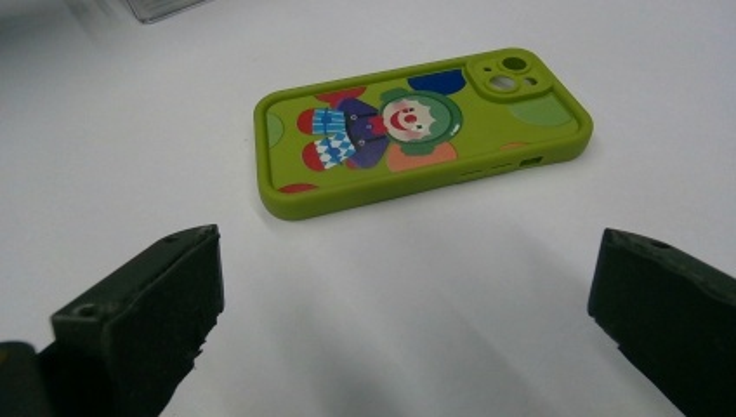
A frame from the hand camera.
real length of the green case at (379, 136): 14.9 centimeters
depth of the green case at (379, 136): 17.2 centimeters
